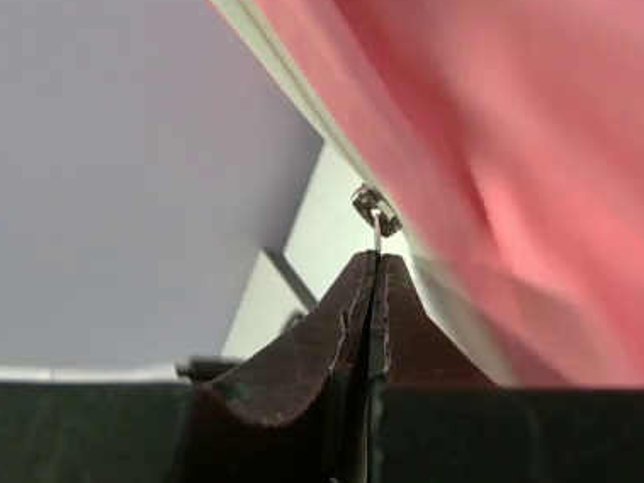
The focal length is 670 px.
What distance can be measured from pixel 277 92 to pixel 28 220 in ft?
0.927

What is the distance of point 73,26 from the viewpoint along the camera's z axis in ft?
2.101

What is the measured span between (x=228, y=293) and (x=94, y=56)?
31.0 centimetres

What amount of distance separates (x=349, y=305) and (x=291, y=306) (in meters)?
0.593

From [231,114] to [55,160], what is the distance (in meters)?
0.179

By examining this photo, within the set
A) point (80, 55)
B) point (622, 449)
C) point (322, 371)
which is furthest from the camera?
point (80, 55)

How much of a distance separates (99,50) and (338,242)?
29.5 cm

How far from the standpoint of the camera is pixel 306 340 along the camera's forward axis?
97mm

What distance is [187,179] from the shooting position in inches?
29.32

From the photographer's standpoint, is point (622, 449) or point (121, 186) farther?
point (121, 186)

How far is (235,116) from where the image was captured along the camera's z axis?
2.404ft

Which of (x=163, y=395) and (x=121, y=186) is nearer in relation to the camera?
(x=163, y=395)

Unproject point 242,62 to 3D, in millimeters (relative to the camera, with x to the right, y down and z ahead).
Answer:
(-84, -190, 711)

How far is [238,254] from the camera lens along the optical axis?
0.807 meters

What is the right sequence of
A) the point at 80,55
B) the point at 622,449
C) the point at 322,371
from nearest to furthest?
the point at 622,449 < the point at 322,371 < the point at 80,55

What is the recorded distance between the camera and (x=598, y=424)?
33 mm

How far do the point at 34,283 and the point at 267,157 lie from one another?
273 millimetres

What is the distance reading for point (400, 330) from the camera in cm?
9.9

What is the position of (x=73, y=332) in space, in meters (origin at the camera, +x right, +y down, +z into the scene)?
(-0.266, 0.097, 0.769)

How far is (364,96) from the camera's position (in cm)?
14.9

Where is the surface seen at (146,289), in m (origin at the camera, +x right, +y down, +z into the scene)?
(-0.193, 0.053, 0.784)

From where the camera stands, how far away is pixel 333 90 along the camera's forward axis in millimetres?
148
